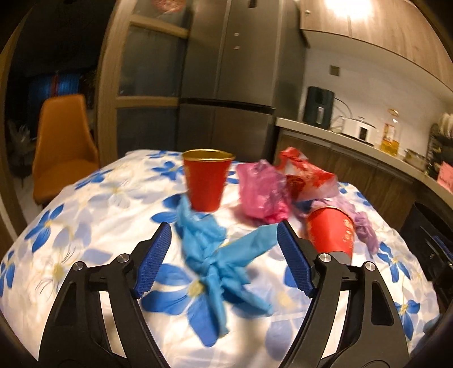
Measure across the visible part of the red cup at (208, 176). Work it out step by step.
Real size ~ 10.0 cm
Endpoints: (208, 149), (208, 211)
Size in the image = 211 - 149 = 62 px
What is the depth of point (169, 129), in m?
1.247
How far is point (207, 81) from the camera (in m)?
0.960
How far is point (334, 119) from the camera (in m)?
1.060
